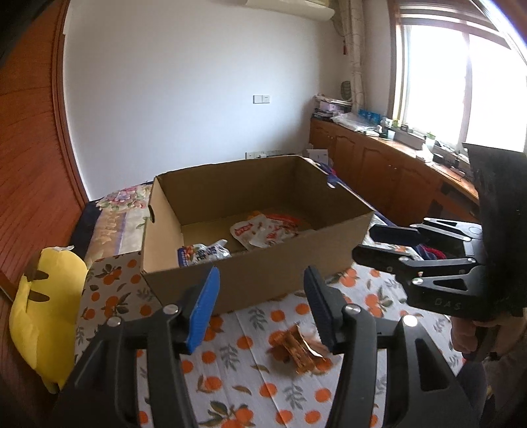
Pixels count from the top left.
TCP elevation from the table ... 159 millimeters
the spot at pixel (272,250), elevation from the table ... 116 millimeters
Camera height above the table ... 265 millimeters
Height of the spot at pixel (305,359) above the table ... 16 millimeters
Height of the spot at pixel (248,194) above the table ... 48 millimeters
